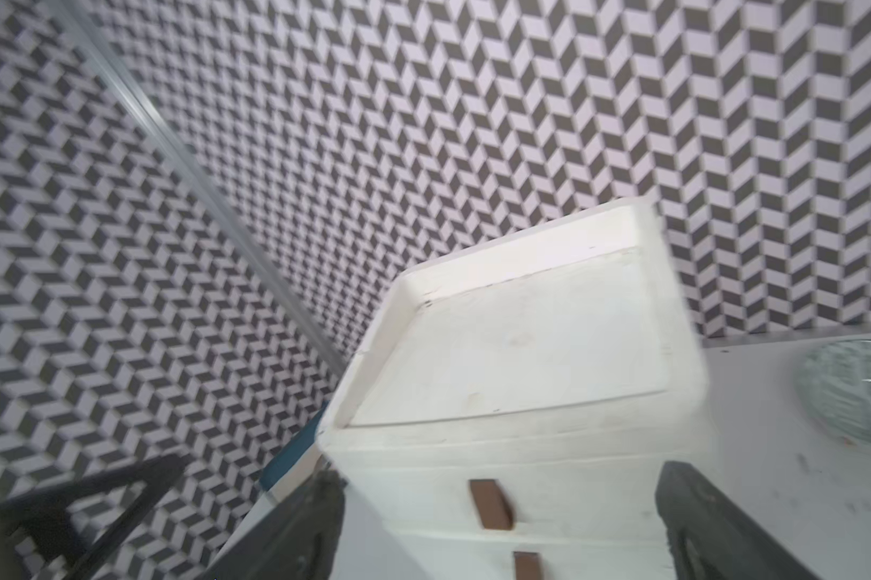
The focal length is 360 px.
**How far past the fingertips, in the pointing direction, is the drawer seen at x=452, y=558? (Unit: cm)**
10.4 cm

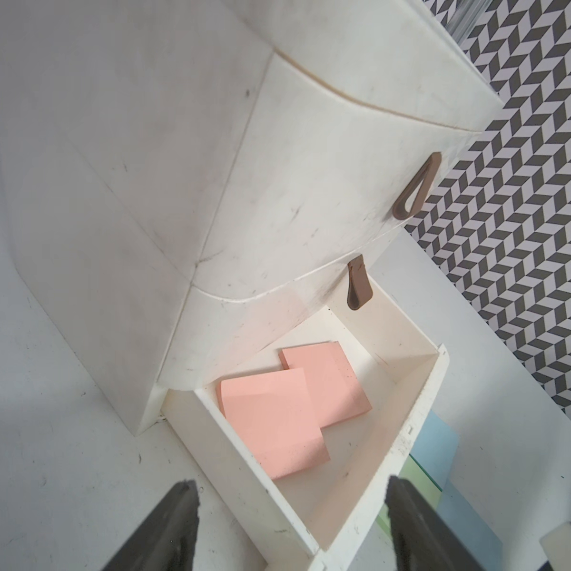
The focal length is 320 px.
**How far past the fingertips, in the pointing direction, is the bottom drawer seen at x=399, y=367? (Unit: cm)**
22.9 cm

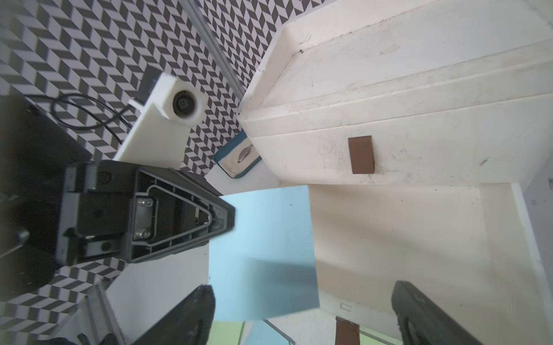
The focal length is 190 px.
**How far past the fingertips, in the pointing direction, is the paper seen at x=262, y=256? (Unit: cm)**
2.9 cm

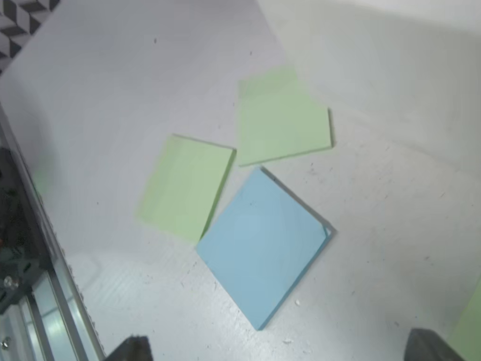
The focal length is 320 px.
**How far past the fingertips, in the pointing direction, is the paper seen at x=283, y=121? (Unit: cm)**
17.6 cm

